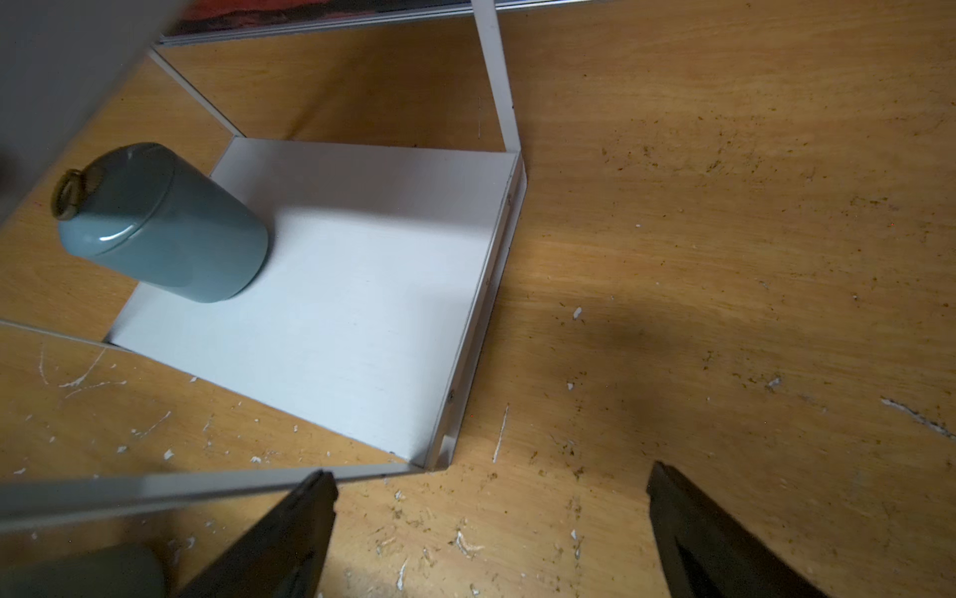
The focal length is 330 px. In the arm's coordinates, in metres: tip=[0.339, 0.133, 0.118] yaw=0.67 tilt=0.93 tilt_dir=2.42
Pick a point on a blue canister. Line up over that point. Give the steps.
Blue canister: at (144, 215)
Where the gripper would land: (528, 477)
Error right in the picture ≈ -0.192 m
Error up in the picture ≈ 0.117 m
Picture right, in the arm's axes = (cos(yaw), sin(yaw)) = (cos(0.67), sin(0.67)) = (0.784, 0.621)
Picture up, in the arm's axes = (-sin(yaw), cos(yaw)) = (-0.621, 0.784)
Move = error right × picture right + error up × picture up = -0.192 × (0.784, 0.621) + 0.117 × (-0.621, 0.784) = (-0.223, -0.028) m
Goal = tip + move = (0.339, 0.133) + (-0.223, -0.028) = (0.116, 0.105) m
Length of the move = √((-0.223)² + (-0.028)²) = 0.225 m
Lined up before the move (within 0.02 m)? 0.225 ≥ 0.02, so no
